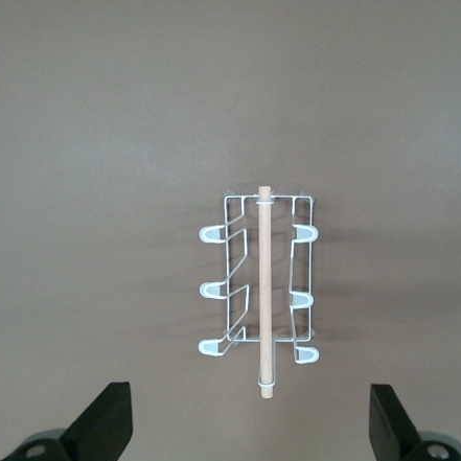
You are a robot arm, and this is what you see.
Prompt: If the end effector travels 200 millimetres straight along where it's pointed, does it stop short of the wooden rod? Return a boolean.
Response: true

Prompt: From the camera's perspective on the wrist, up or down to point at the wooden rod?
Response: up

